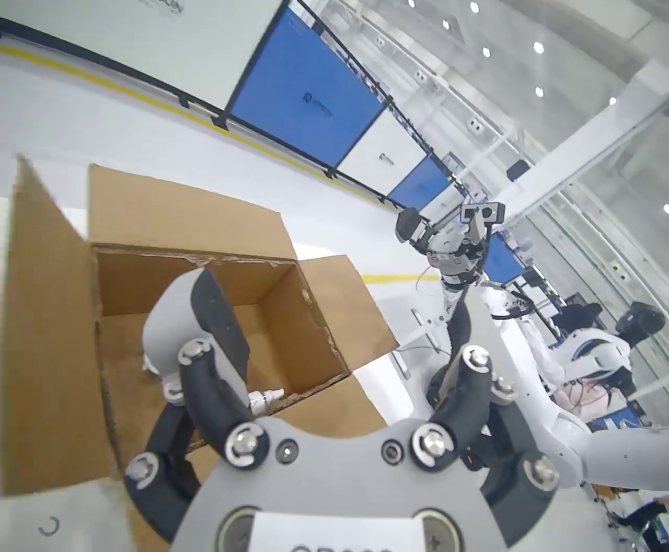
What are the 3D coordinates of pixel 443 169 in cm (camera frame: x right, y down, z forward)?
(179.8, -188.2, 432.8)

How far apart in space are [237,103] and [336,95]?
96.9 cm

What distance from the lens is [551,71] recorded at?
16.563 ft

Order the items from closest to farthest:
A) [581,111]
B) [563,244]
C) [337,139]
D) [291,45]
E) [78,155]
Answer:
1. [78,155]
2. [291,45]
3. [337,139]
4. [581,111]
5. [563,244]

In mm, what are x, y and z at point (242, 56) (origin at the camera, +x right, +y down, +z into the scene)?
(-760, -1696, 1830)

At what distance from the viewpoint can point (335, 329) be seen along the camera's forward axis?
1.447 ft

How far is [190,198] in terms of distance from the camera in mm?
378

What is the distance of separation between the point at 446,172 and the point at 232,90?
3.742 meters

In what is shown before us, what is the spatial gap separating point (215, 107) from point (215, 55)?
0.387m

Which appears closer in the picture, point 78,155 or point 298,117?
point 78,155

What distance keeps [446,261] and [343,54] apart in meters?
2.637

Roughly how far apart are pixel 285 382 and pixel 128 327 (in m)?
0.280

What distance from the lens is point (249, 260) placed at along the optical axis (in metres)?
0.412

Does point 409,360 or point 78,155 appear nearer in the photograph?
point 78,155

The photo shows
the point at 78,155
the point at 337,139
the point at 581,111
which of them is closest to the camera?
the point at 78,155

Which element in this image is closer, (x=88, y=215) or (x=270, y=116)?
(x=88, y=215)

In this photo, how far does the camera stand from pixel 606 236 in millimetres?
6147

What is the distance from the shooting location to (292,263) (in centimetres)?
48.0

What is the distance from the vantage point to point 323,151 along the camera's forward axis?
2937 millimetres

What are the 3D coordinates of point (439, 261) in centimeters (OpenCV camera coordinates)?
(16.2, -2.4, 40.9)

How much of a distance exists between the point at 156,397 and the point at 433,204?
226.88 inches

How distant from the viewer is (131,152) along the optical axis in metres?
1.357

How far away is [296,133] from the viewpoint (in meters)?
2.588
